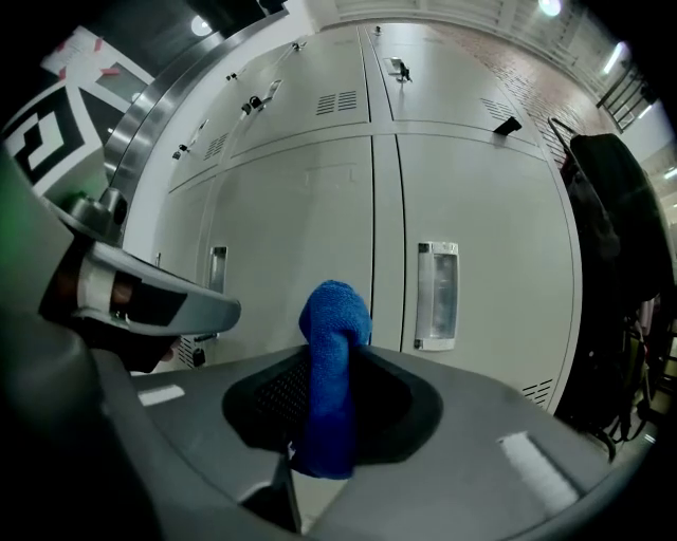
[request] Can you measure the metal recessed handle at column 436, row 295 to the surface at column 273, row 264?
[reply] ~7.1 in
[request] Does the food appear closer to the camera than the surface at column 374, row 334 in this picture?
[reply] I can't see the food here.
[request] depth of the surface at column 459, row 282
[reply] ~5.3 in
[request] Give a pixel on the blue cloth, and its distance along the optical axis in inches.
[reply] column 330, row 370, 3.0 in
